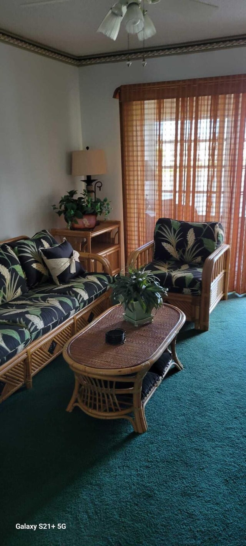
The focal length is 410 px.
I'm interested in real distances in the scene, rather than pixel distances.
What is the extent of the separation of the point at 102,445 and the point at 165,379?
29.1 inches

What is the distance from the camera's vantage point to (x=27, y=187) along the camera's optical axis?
375cm

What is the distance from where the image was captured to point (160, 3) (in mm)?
2729

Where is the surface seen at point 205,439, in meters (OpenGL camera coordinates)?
(0.43, -0.87, -2.11)

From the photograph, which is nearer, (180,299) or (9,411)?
(9,411)

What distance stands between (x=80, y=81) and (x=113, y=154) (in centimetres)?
86

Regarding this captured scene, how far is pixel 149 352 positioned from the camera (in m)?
2.18

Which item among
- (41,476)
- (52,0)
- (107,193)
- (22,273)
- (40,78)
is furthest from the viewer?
(107,193)

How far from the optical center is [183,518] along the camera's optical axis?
1662 millimetres

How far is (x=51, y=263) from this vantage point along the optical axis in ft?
10.7

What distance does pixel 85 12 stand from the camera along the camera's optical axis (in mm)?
2922

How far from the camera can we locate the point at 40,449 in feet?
6.80

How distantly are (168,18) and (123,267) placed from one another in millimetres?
2522

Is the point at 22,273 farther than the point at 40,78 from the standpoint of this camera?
No

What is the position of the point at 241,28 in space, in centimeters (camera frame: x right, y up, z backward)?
(100, 205, -340)

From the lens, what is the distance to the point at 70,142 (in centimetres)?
438

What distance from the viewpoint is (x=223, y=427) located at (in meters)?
2.21

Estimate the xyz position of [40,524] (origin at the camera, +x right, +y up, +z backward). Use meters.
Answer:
(-0.34, -1.03, -1.67)

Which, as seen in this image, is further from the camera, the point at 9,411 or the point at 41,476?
the point at 9,411

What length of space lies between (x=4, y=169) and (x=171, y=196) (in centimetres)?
168

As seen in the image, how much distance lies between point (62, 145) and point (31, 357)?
2.52m

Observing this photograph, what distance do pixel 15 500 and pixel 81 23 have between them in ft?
10.6

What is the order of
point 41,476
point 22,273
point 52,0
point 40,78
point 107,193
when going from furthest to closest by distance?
1. point 107,193
2. point 40,78
3. point 22,273
4. point 52,0
5. point 41,476
